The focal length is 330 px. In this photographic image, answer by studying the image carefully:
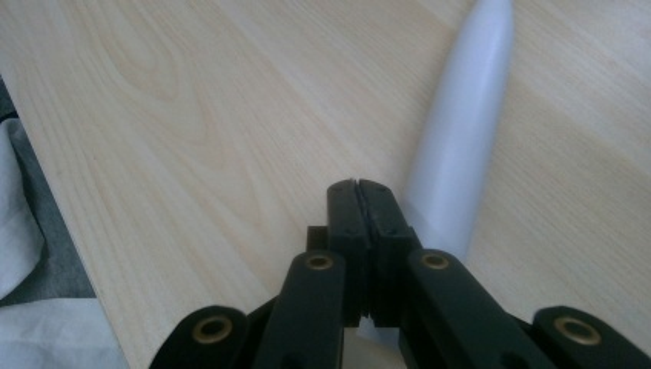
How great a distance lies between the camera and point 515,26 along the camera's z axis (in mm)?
163

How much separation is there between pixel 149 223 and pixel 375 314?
10.0 cm

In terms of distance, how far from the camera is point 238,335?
54 millimetres

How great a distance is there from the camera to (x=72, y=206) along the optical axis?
5.43 inches

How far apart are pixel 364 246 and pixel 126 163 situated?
0.392 ft

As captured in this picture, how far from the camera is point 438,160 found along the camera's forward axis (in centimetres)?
12.6

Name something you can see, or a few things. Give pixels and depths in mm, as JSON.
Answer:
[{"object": "stick", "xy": [461, 154], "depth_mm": 125}]

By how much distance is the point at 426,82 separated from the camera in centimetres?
15.3

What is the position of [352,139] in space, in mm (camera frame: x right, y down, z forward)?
(12, -19, 144)

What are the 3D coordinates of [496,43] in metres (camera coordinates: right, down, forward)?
(0.075, -0.061, 0.145)

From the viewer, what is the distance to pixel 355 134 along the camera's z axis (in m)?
0.145

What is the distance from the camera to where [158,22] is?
0.177 metres

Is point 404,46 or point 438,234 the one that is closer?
point 438,234

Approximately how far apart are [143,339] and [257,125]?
93mm

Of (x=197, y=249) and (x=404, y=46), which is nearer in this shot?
(x=197, y=249)

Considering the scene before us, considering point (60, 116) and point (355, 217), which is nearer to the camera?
point (355, 217)

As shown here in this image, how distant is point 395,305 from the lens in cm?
7.6

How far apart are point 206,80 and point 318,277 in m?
0.129
